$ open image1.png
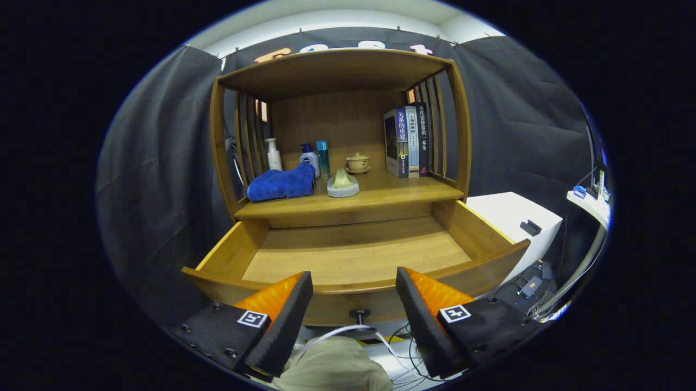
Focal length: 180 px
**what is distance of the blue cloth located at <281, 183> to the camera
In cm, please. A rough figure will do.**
approximately 41 centimetres

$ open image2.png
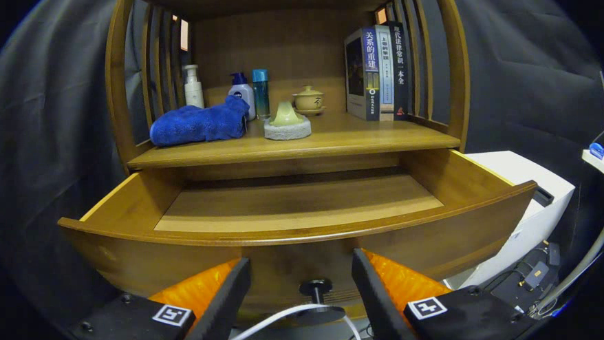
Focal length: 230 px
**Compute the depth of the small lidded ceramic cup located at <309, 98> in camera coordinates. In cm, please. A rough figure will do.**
approximately 53 centimetres

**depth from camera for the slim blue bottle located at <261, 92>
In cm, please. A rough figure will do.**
approximately 53 centimetres

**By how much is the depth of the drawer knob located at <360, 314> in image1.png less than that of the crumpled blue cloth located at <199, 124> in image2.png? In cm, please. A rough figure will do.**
16 centimetres

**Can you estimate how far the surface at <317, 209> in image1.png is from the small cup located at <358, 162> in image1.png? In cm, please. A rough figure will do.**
approximately 31 centimetres

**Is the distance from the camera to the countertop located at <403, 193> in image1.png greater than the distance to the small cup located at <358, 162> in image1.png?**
no

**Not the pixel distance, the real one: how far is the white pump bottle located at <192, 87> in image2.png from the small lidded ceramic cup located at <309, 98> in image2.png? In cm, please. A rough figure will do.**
approximately 30 centimetres

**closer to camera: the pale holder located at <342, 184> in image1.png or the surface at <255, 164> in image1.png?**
the pale holder located at <342, 184> in image1.png

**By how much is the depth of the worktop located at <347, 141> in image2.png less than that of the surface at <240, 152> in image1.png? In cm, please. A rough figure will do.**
6 centimetres

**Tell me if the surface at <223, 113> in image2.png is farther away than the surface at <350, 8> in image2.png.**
no

